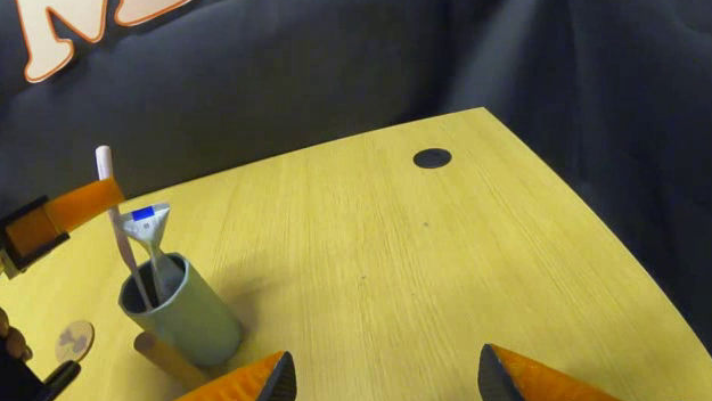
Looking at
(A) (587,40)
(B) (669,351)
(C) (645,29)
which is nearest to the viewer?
(B) (669,351)

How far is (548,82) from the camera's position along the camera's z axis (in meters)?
0.624

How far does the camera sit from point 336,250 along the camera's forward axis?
0.397 metres

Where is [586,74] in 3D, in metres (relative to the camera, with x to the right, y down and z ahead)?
(0.452, -0.289, 0.580)

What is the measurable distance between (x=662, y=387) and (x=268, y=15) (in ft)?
2.325

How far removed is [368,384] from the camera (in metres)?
0.252

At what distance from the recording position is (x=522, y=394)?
96 millimetres

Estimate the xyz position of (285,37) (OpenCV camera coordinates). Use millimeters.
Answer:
(-120, -302, 534)

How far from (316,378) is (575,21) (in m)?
0.766

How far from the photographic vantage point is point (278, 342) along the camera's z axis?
1.008 feet

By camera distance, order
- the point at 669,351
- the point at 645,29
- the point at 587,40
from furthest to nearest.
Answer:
the point at 587,40 → the point at 645,29 → the point at 669,351

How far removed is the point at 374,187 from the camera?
1.596ft

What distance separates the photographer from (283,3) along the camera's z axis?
49.9 cm

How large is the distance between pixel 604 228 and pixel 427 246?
7.57 inches

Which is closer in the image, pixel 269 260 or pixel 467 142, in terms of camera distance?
pixel 269 260

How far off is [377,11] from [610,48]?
16.66 inches

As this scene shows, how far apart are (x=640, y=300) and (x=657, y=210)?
1.420 feet

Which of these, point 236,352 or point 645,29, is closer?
point 236,352

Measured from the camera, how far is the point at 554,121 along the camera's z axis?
0.675 metres

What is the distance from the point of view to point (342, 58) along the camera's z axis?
22.45 inches

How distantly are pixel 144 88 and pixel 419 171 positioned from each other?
0.500 meters

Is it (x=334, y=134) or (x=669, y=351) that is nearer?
(x=669, y=351)

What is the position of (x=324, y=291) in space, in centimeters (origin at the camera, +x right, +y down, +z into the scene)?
(-3.2, 10.1, 35.0)
